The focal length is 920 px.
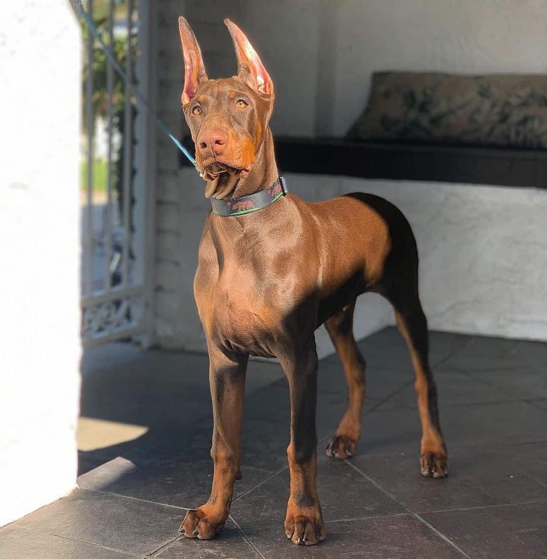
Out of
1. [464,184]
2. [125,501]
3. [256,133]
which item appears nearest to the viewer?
[256,133]

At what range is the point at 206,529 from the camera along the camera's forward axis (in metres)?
2.61

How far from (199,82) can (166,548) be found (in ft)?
4.22

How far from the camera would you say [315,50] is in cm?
643

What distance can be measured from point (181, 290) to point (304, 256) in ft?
13.5

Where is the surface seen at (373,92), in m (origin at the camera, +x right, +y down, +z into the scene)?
(0.70, -1.31, 6.42)

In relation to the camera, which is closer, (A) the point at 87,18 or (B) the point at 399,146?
(A) the point at 87,18

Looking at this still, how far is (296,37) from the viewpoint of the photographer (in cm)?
642

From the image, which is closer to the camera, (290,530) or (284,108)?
(290,530)

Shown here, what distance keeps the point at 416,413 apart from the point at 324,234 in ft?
5.21

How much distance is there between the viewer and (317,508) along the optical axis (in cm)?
259

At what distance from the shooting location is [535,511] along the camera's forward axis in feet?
9.48

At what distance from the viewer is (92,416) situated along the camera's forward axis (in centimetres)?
530

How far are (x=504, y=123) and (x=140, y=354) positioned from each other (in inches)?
118

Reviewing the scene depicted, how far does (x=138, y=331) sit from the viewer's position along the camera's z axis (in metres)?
6.56

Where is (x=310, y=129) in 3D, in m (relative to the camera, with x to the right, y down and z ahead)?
(0.26, -1.06, 6.51)

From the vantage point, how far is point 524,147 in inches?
234

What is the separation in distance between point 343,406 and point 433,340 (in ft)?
5.10

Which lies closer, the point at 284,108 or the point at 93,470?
the point at 93,470

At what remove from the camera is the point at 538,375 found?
4.70 m

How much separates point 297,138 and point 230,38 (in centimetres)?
89

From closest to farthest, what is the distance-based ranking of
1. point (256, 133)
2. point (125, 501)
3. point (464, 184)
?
point (256, 133) → point (125, 501) → point (464, 184)

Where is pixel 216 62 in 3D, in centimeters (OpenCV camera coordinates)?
(-39, -150, 633)
